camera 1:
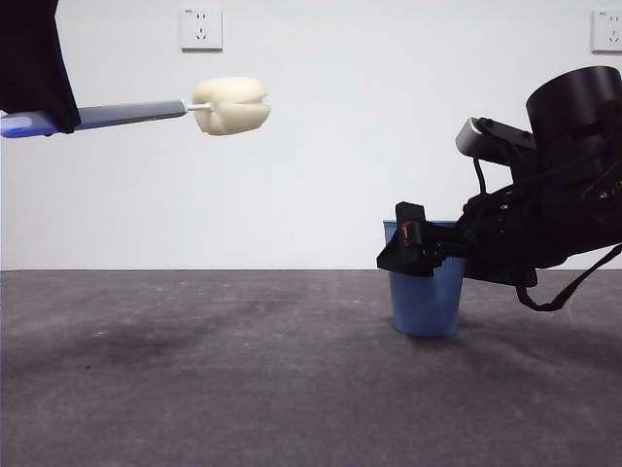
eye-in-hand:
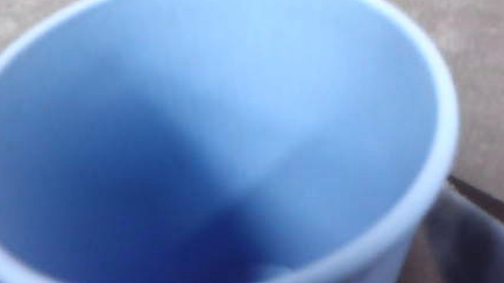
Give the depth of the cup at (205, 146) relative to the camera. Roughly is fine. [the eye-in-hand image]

Approximately 6 inches

